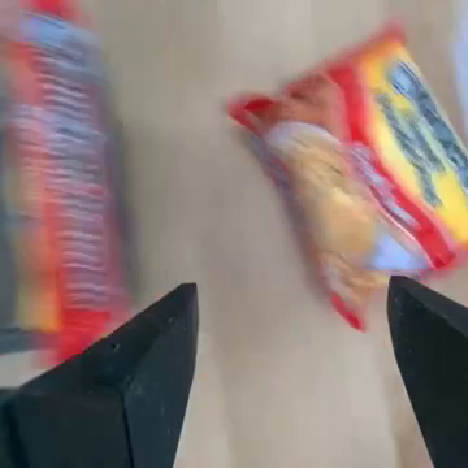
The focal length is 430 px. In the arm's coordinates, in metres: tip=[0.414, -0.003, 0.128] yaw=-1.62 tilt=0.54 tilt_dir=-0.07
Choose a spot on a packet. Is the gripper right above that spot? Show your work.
Packet: at (362, 154)
Going straight down, the gripper lands at: (266, 312)
Error right in the picture ≈ 0.049 m
Error up in the picture ≈ 0.083 m
Picture right, in the arm's axes = (cos(yaw), sin(yaw)) = (cos(-1.62), sin(-1.62)) = (-0.049, -0.999)
Picture up, in the arm's axes = (-sin(yaw), cos(yaw)) = (0.999, -0.049)
Move = error right * picture right + error up * picture up = 0.049 * (-0.049, -0.999) + 0.083 * (0.999, -0.049) = (0.081, -0.053) m
New position = tip + move = (0.414, -0.003) + (0.081, -0.053) = (0.495, -0.056) m
Distance to move = sqrt(0.081^2 + (-0.053)^2) = 0.097 m
Lined up (within 0.02 m)? 0.097 >= 0.02, so no
